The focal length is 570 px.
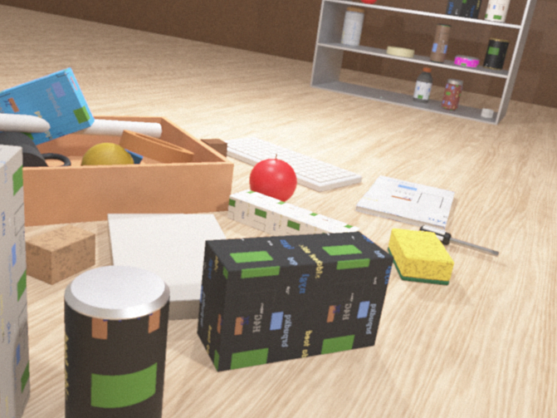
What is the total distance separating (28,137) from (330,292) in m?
0.57

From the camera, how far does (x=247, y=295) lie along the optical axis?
477 millimetres

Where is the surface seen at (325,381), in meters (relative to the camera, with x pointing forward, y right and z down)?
(0.501, 0.042, 0.153)

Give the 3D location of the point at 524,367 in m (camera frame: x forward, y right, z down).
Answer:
(0.561, 0.246, 0.159)

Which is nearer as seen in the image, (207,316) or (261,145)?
(207,316)

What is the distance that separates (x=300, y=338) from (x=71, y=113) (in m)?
0.54

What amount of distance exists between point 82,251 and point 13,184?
0.911 feet

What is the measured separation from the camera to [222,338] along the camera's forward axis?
483mm

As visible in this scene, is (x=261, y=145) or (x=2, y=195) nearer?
(x=2, y=195)

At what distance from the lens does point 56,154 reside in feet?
2.84

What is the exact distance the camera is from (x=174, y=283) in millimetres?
587

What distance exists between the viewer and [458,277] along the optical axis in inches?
29.28

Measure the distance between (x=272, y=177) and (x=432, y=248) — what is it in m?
0.27

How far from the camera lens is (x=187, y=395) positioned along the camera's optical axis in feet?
1.51

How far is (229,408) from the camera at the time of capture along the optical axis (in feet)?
1.49

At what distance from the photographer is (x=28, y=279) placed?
1.980 ft
